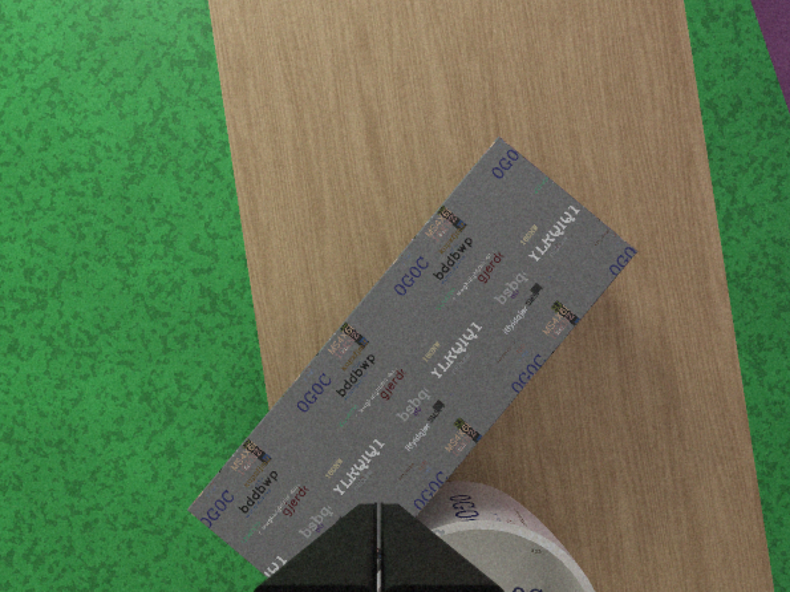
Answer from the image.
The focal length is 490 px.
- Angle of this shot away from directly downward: 3°
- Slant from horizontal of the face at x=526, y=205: 0°
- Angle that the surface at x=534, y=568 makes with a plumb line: 90°
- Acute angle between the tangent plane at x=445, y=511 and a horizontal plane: 87°
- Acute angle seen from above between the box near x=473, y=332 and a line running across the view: 50°
